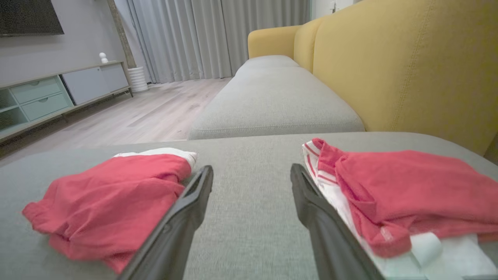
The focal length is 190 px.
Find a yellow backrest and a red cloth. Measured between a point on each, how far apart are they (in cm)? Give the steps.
Yellow backrest: at (405, 60), depth ≈ 42.8 cm
Red cloth: at (101, 209), depth ≈ 17.4 cm
Gap in the image plane ≈ 56.6 cm
Depth gap = 42.8 − 17.4 = 25.4 cm
Distance = √(gap in the image plane² + depth gap²) = √(56.6² + 25.4²) = 62.0 cm
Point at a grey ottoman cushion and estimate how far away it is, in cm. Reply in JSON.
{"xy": [274, 101], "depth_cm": 64.8}
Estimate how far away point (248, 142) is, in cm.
38.7
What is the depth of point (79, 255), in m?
0.165
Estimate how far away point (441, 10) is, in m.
0.358
